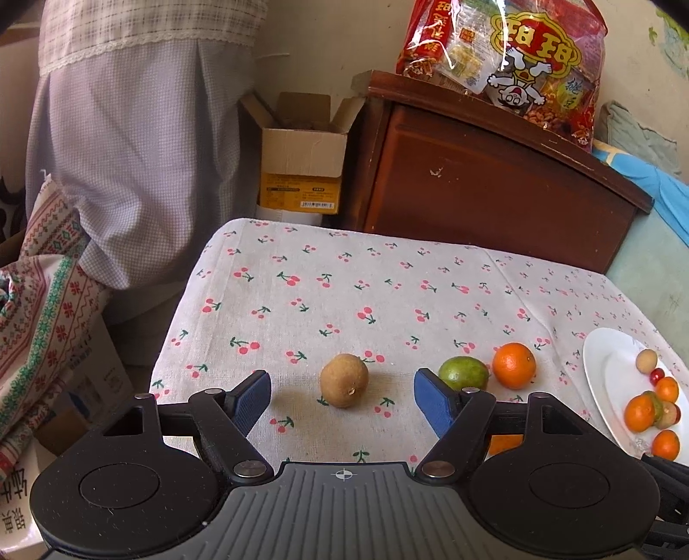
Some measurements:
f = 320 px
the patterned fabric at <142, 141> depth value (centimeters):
30.6
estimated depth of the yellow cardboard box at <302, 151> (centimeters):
43.2
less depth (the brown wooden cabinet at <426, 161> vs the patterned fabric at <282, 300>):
patterned fabric
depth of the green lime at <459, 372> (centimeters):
17.5
